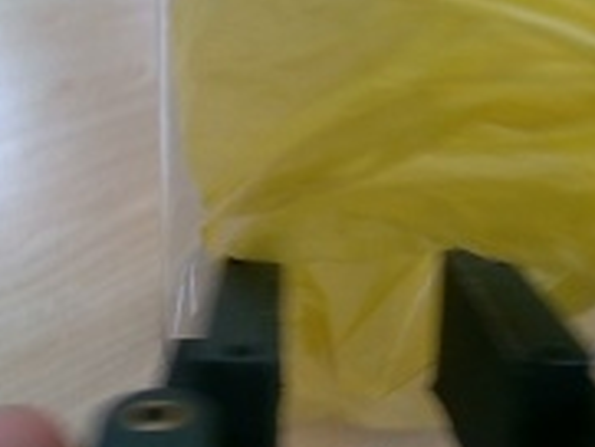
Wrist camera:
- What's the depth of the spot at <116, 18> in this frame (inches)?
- Somewhere near 16.6 in.
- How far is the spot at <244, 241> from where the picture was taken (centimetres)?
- Looks like 10.8 cm.
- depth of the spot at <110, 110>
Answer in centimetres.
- I'd say 35.3 cm.
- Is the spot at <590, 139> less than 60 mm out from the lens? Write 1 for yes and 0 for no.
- 0
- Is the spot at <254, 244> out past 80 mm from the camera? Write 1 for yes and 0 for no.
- 1
